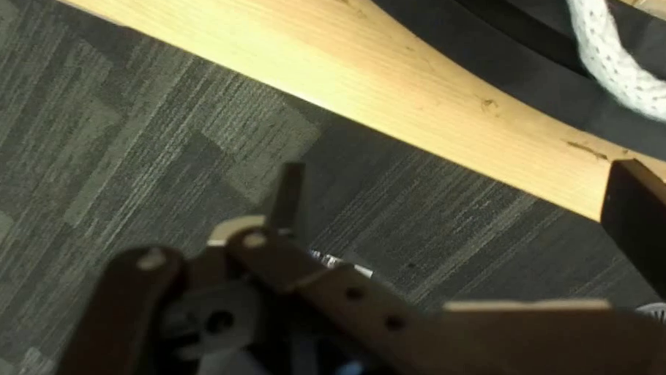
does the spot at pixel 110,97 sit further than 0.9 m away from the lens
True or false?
true
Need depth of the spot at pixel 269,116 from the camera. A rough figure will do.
Roughly 1.2 m from the viewpoint.
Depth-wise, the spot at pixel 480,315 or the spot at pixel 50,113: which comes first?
Should be the spot at pixel 480,315.
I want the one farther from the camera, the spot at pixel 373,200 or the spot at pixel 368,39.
The farther one is the spot at pixel 373,200.
